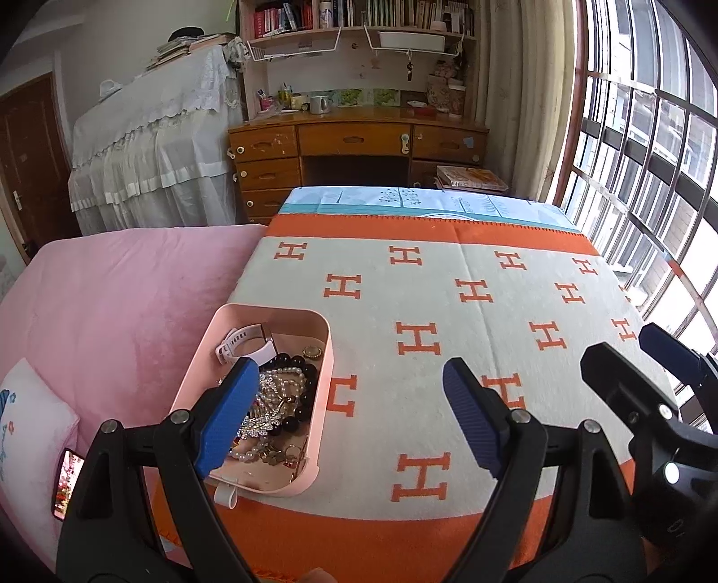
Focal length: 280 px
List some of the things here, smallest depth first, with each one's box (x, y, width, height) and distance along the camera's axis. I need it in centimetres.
- pink watch: [215, 324, 63, 42], 25.4 cm
- pink storage tray: [172, 304, 161, 204], 29.3 cm
- book: [437, 165, 71, 27], 90.3 cm
- metal mug: [310, 96, 20, 18], 110.2 cm
- wooden desk: [229, 107, 259, 117], 115.8 cm

